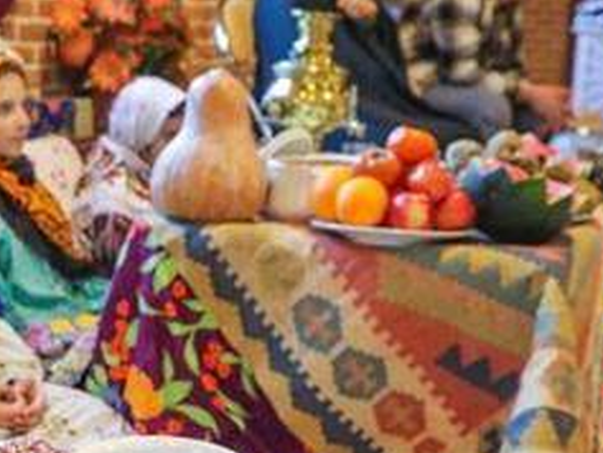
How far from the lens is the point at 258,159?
219 centimetres

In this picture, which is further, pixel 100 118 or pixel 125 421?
pixel 100 118

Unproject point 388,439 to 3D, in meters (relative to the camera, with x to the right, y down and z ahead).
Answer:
(0.15, 0.37, 2.06)

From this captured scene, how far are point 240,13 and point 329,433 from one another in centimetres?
232

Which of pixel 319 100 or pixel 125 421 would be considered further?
pixel 319 100

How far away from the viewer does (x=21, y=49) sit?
384 cm

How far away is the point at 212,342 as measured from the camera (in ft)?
7.00

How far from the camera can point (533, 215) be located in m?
2.03

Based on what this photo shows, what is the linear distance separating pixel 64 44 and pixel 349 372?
7.22 feet

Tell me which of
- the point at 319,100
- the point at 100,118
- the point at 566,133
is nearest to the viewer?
the point at 319,100

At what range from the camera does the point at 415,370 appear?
6.71 feet

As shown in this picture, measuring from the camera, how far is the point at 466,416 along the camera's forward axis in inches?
79.7

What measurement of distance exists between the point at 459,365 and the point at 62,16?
2338mm

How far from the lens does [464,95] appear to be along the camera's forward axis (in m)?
4.81

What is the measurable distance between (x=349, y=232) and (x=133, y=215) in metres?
1.10

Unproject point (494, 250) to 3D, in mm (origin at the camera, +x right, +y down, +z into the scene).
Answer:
(315, 43, 1997)

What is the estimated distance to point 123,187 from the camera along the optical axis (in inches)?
123

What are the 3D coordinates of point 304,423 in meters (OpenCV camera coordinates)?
(0.00, 0.35, 2.11)

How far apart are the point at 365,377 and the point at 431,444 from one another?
160mm

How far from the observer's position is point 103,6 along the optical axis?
3896 millimetres

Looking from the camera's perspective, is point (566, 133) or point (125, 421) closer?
point (125, 421)

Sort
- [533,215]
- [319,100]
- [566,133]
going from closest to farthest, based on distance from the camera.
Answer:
[533,215]
[319,100]
[566,133]

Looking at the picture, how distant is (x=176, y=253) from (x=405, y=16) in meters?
3.35
